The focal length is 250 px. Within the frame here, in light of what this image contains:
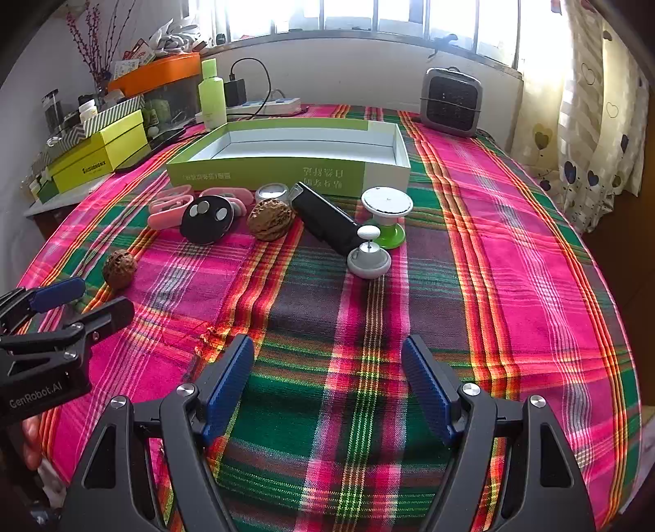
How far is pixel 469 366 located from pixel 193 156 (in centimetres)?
33.1

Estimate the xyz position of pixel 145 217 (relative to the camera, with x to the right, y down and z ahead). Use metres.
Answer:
(-0.187, -0.060, 0.209)

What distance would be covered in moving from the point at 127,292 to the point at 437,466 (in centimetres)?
21.9

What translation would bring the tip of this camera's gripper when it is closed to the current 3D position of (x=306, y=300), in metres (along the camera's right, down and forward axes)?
(-0.012, -0.022, 0.012)

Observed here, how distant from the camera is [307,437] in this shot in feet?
0.304

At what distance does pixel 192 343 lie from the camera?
0.122 metres

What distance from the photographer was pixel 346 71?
508 mm

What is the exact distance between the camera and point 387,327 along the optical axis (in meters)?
0.129

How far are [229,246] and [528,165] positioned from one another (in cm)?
76.3

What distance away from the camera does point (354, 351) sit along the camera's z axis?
0.122 meters

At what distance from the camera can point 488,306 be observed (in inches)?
5.33

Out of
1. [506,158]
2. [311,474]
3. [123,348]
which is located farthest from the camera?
[506,158]

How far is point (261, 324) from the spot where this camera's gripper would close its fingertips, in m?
0.037

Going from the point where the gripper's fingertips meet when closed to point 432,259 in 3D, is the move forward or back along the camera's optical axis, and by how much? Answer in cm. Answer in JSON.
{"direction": "forward", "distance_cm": 3.4}

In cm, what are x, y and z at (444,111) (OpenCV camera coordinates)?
(22.4, -30.6, 36.1)

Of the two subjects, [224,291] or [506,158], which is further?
[506,158]

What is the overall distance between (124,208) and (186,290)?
7.79 inches

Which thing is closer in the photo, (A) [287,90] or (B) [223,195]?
(B) [223,195]

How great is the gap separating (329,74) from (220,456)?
30.03 inches

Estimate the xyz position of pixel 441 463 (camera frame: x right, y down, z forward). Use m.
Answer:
(0.051, 0.083, 0.079)

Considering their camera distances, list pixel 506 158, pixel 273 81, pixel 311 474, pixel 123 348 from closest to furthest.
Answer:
1. pixel 311 474
2. pixel 123 348
3. pixel 506 158
4. pixel 273 81

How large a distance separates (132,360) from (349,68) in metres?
0.738

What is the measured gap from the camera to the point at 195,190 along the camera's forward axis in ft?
0.746

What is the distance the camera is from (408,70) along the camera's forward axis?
47.2 centimetres

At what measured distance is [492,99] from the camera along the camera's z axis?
0.459 m

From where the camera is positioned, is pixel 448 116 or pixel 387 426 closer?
pixel 387 426

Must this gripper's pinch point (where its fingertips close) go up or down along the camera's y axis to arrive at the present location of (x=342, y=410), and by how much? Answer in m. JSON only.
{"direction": "down", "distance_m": 0.024}
